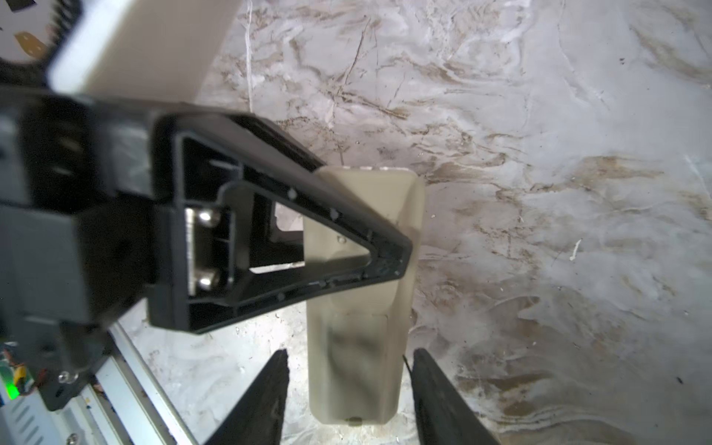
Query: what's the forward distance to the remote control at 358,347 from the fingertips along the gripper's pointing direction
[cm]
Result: Approx. 1.5 cm.
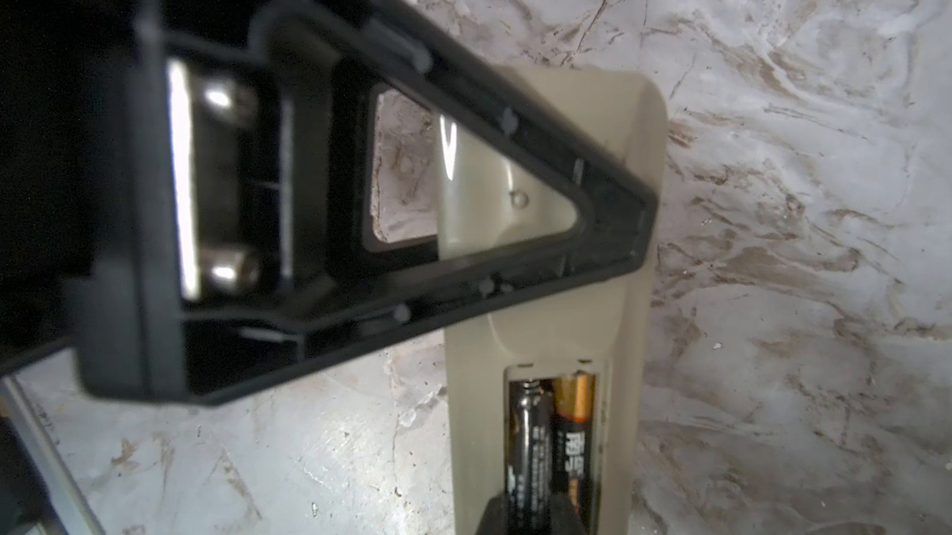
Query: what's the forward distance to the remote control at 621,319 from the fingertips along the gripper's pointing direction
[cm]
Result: Approx. 1.4 cm.
